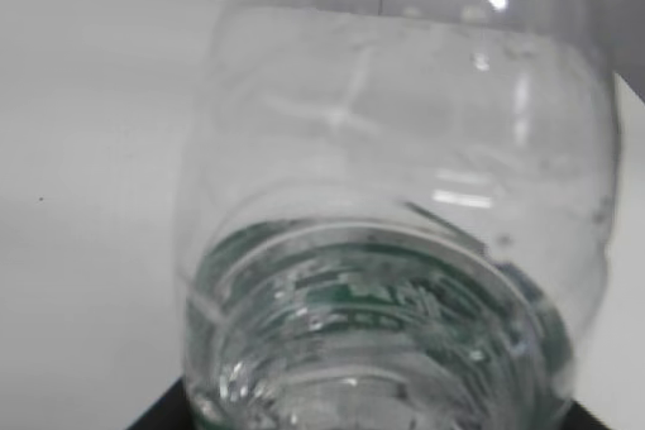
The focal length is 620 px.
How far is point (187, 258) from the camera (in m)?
0.251
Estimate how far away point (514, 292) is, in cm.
24.7
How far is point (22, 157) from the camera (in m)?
0.303
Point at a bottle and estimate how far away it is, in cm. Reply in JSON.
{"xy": [393, 210], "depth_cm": 29.2}
